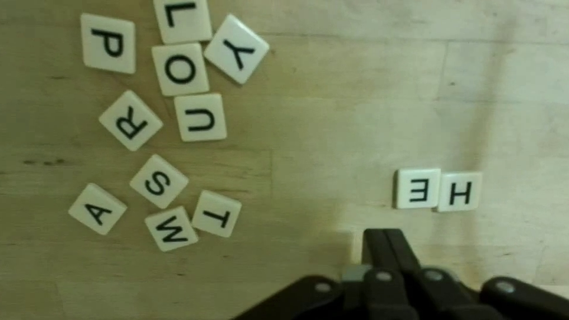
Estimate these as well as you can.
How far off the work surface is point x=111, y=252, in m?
0.000 m.
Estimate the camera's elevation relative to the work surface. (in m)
0.179 m.
